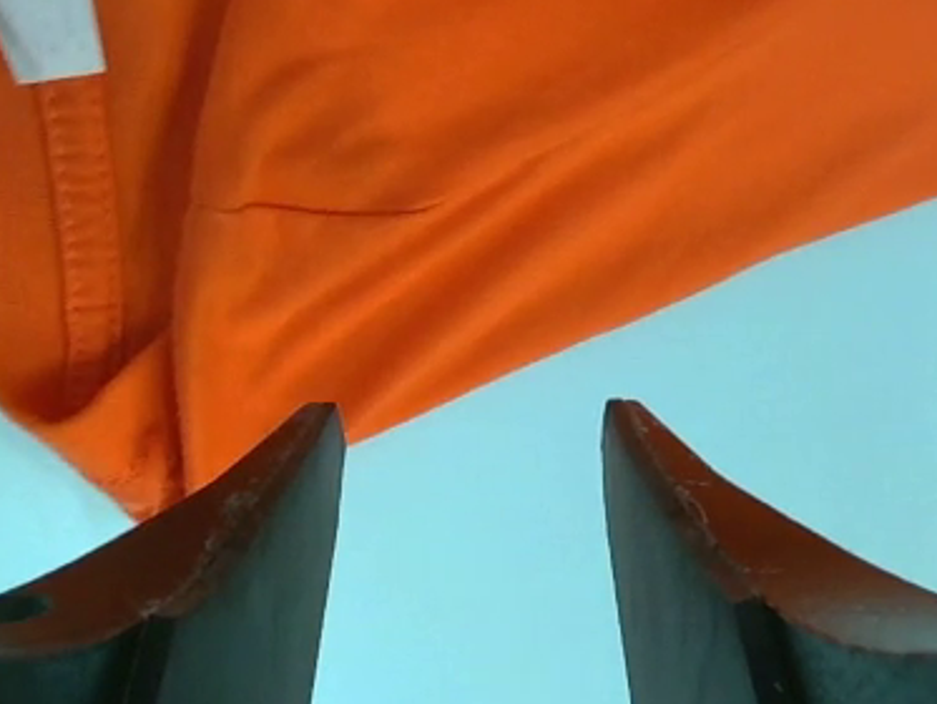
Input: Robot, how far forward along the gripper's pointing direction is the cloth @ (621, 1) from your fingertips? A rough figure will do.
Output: Estimated 12 centimeters.
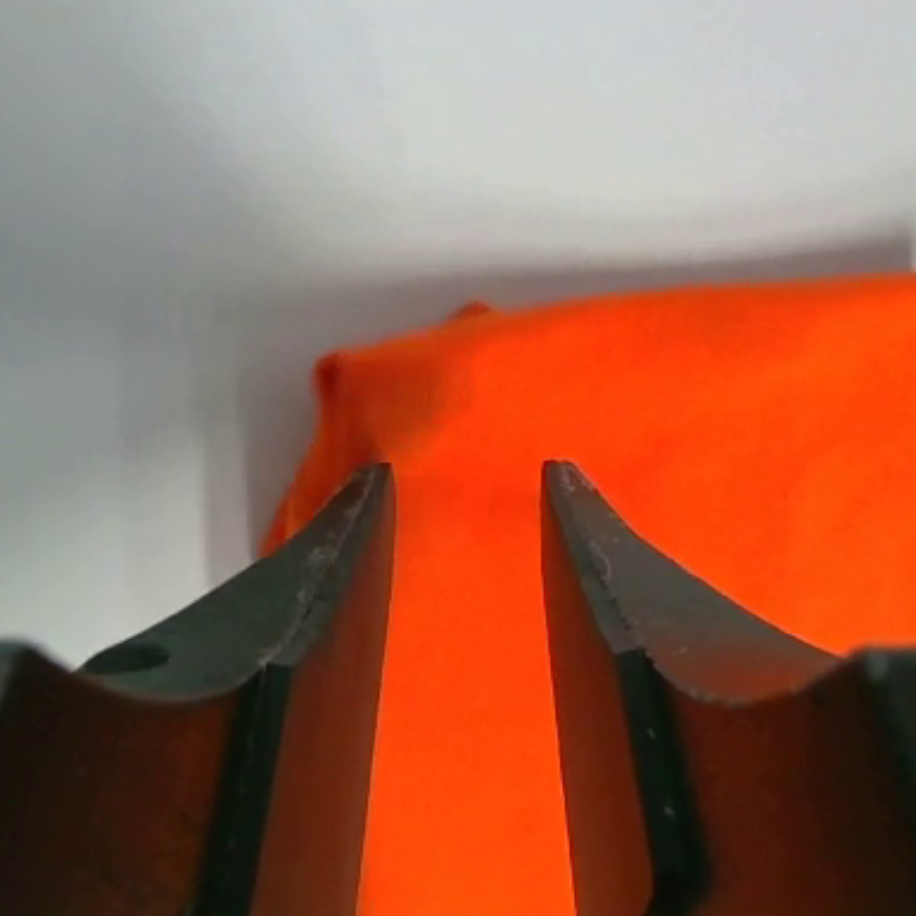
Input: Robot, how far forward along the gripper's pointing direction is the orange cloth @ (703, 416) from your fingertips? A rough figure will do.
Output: Estimated 5 centimeters.
